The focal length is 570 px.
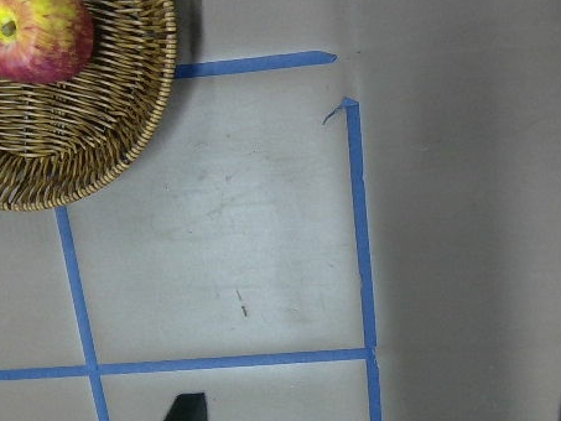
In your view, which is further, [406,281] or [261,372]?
[261,372]

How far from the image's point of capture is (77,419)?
19.96 inches

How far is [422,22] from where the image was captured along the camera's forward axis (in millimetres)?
401

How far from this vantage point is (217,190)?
1.464 ft

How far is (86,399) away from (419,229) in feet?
1.039

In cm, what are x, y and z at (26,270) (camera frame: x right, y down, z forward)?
(-20.5, 4.9, 48.0)

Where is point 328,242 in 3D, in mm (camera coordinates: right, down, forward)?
(38, 25, 444)

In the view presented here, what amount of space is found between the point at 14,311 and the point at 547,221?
434 millimetres

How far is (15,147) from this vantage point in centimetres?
45.4

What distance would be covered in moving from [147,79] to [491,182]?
0.262m

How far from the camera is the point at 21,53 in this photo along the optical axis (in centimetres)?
37.9

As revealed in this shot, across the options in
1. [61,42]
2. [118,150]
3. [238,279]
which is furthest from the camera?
[238,279]

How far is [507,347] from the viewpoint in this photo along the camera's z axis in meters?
0.445

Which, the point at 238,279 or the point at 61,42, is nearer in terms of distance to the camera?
the point at 61,42

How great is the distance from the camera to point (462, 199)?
424 millimetres

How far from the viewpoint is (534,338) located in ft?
1.445

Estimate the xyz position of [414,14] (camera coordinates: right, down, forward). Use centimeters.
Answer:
(9.4, -13.9, 40.1)

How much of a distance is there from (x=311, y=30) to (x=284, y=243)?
16.0 centimetres

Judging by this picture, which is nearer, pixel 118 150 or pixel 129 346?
pixel 118 150

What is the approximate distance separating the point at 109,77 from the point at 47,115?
0.057 m

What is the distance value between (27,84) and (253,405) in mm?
308

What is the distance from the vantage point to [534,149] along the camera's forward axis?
40.9 centimetres

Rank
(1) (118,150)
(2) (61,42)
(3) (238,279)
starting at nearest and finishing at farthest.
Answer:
(2) (61,42)
(1) (118,150)
(3) (238,279)
